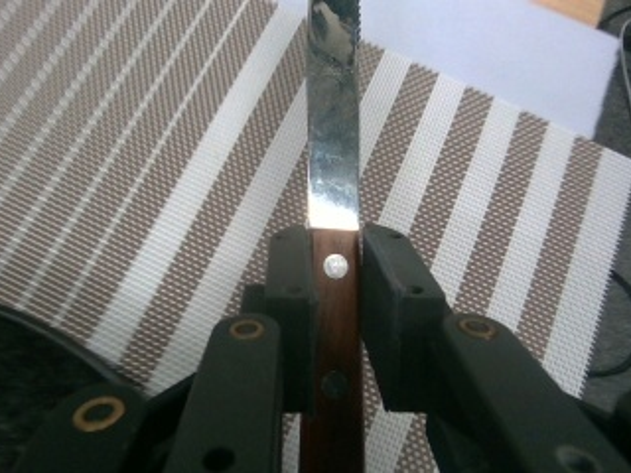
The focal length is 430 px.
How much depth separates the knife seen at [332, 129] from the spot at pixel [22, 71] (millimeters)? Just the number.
49

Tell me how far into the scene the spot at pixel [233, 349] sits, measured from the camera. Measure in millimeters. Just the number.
65

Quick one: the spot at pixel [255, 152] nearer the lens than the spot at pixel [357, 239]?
no

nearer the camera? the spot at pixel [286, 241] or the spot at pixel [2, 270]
spot at pixel [286, 241]

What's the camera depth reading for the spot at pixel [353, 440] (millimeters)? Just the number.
86

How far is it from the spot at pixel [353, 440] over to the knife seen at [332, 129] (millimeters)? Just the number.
67

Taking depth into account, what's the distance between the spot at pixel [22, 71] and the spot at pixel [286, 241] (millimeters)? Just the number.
129

